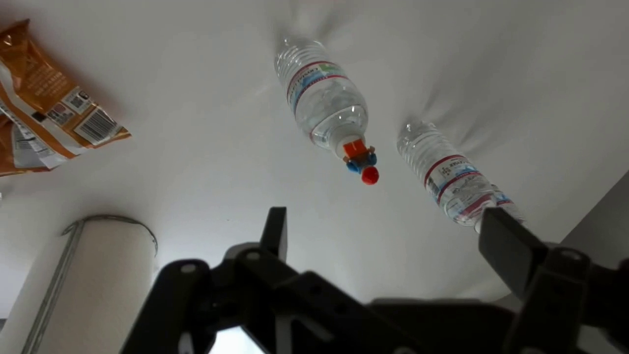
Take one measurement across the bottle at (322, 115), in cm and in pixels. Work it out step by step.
Real span ~ 6.4 cm
Opposite edges: (302, 132), (357, 89)
Apparent span = sqrt((357 - 302)**2 + (132 - 89)**2) = 70 px
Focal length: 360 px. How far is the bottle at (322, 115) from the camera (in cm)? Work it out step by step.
Distance = focal length * real span / apparent span = 360 * 6.4 / 70 = 32.9 cm
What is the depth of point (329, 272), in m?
0.70
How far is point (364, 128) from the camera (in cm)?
31.0
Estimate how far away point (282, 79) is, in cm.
39.2
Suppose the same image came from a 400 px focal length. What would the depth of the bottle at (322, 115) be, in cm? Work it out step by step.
Distance = focal length * real span / apparent span = 400 * 6.4 / 70 = 36.6 cm
